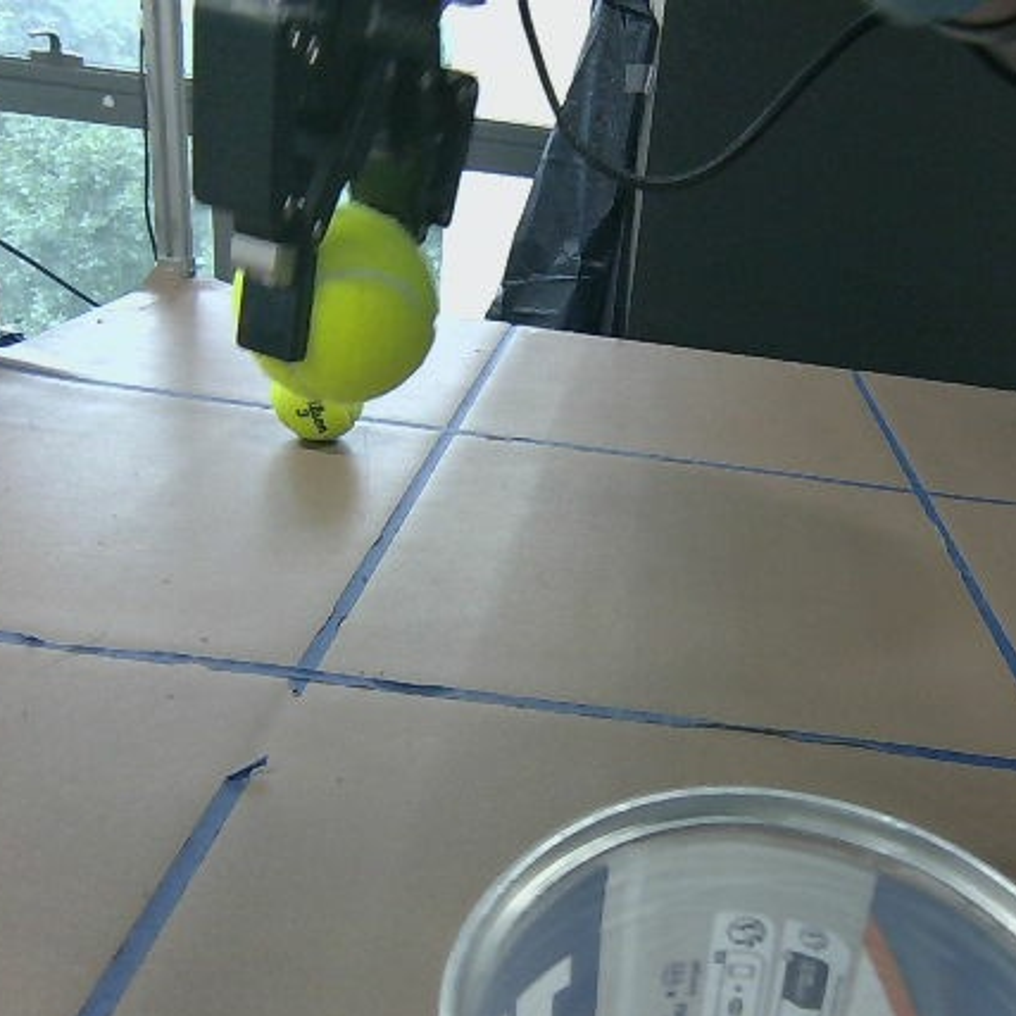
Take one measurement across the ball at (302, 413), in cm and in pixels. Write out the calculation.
True size ≈ 5.8 cm
Opposite edges: (274, 407), (350, 425)
Size in pixels = √((350 - 274)² + (425 - 407)²) = 78 px
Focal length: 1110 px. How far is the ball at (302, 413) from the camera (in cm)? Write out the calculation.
Distance = focal length × true size / size in pixels = 1110 × 5.8 / 78 = 82.5 cm
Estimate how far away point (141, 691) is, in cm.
52.9
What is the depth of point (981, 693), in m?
0.64
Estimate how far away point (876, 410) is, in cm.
116.4
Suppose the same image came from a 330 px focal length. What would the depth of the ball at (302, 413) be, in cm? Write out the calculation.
Distance = focal length × true size / size in pixels = 330 × 5.8 / 78 = 24.5 cm
